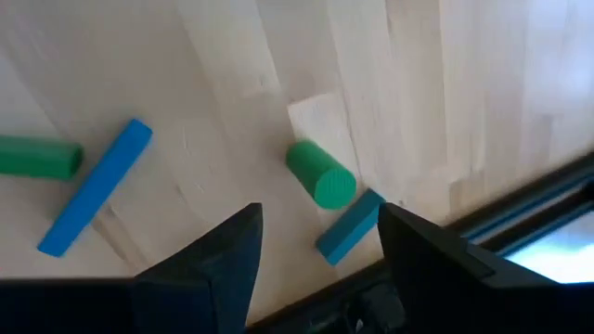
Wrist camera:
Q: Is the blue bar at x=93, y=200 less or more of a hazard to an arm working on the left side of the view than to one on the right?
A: more
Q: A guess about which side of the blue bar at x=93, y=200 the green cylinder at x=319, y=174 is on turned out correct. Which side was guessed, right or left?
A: right
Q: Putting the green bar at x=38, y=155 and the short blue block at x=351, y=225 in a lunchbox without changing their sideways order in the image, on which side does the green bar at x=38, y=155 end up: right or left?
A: left
